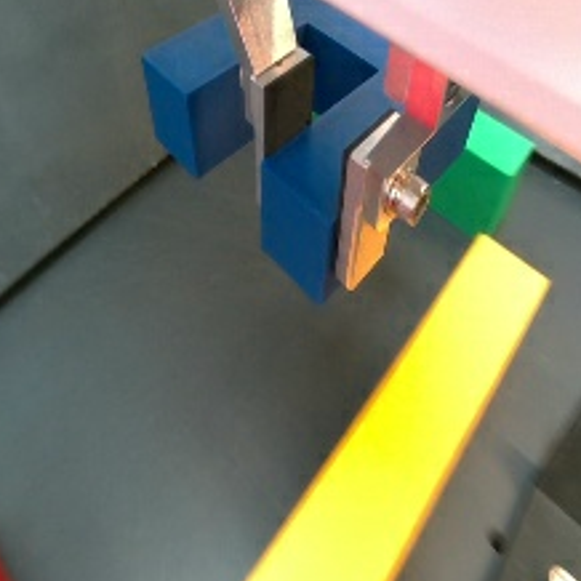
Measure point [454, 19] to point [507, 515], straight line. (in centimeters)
About 18.3 cm.
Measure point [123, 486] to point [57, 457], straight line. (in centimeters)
About 3.8 cm.
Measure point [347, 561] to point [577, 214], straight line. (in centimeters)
About 24.3 cm.
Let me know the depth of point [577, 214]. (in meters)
About 0.279 m.
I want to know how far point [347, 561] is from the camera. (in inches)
About 5.9 in.
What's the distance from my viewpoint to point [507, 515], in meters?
About 0.191 m.
